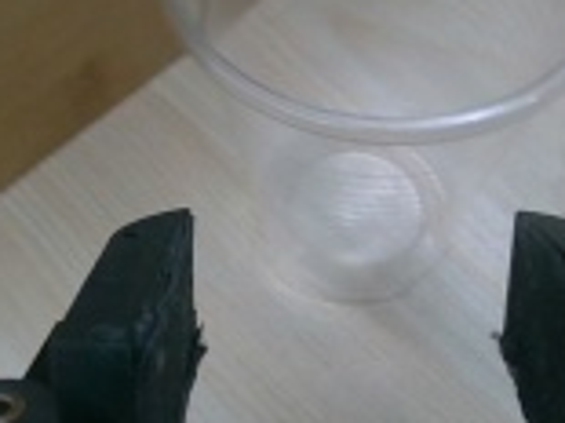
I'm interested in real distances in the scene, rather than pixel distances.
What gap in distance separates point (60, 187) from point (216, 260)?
0.047 metres

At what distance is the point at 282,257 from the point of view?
19.6 centimetres

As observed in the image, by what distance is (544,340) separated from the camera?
9.0cm

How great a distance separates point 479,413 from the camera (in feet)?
0.595

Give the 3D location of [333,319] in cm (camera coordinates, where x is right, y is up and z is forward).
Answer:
(1.2, -2.6, 19.2)

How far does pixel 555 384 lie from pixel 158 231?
48mm

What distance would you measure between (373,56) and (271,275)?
0.239 ft

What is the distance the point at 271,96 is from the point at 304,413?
9.4 cm

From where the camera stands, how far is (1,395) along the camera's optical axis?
6.9cm

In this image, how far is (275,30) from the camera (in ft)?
0.759

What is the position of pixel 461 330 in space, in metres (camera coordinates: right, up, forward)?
(0.043, -0.029, 0.190)

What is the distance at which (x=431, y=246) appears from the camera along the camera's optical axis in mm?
194

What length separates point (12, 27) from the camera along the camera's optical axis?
17.3cm

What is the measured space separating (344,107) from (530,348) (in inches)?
5.30

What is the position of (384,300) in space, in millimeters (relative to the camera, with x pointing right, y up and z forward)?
(25, -22, 194)

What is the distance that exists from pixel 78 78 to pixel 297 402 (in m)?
0.097

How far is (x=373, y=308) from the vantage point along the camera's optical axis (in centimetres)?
19.3

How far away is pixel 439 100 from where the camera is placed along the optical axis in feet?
0.722

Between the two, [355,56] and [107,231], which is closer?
[107,231]
